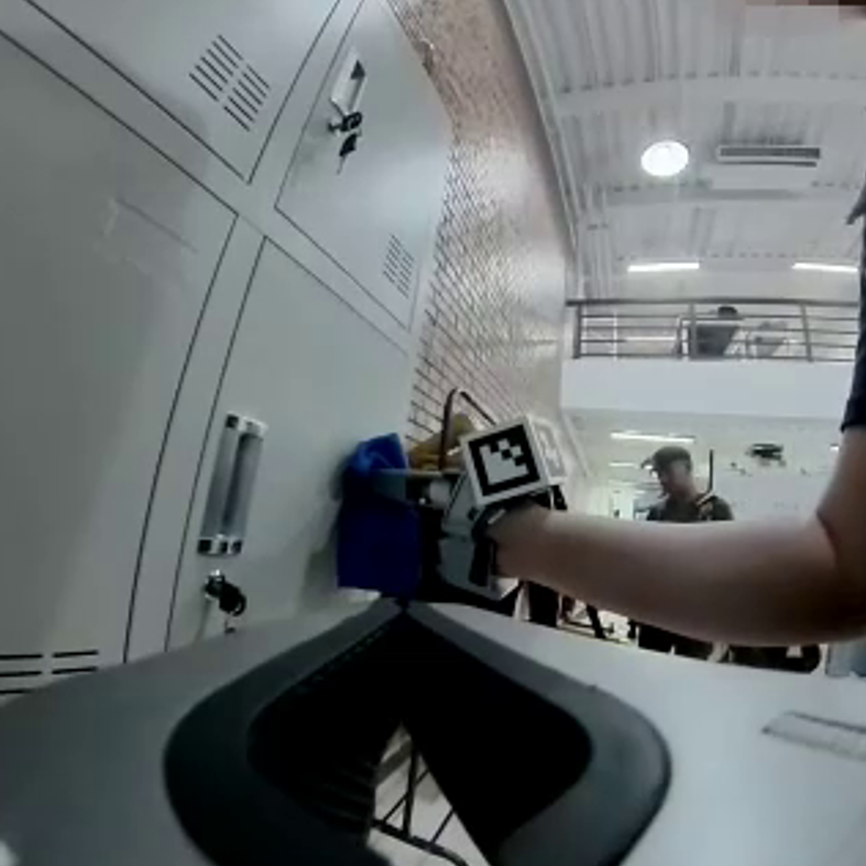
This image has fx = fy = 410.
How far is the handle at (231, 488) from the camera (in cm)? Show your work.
Actual span ≈ 10.9 cm
Edge pixels: (218, 555), (246, 415)
Span in the image = √((246 - 218)² + (555 - 415)²) = 143 px
Distance from the camera = focal length · actual span / span in the image = 410 · 10.9 / 143 = 31.3 cm
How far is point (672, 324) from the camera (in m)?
4.680
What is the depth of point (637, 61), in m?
3.091
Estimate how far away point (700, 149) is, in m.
3.611
